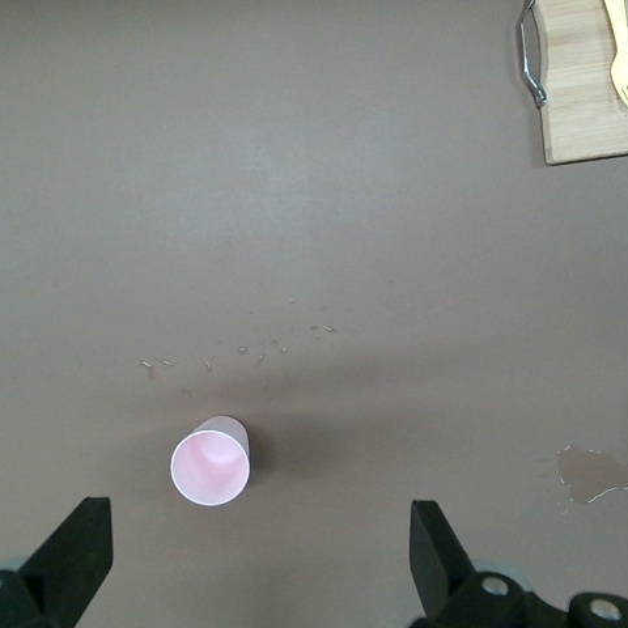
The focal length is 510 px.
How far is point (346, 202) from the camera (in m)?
0.541
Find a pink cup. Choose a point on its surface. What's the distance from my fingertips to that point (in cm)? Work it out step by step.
Where the fingertips would meet: at (264, 511), depth ≈ 16.4 cm
Pink cup: at (208, 465), depth ≈ 55.6 cm
Ahead = object depth - fingertip depth = 55.6 - 16.4 = 39.2 cm
Right of the fingertips ≈ -8.5 cm
Down from the fingertips ≈ 9.7 cm
Straight-line distance = √(ahead² + right² + down²) = √(39.2² + (-8.5)² + 9.7²) = 41.3 cm
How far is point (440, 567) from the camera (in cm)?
11.7
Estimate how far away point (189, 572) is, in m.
0.587
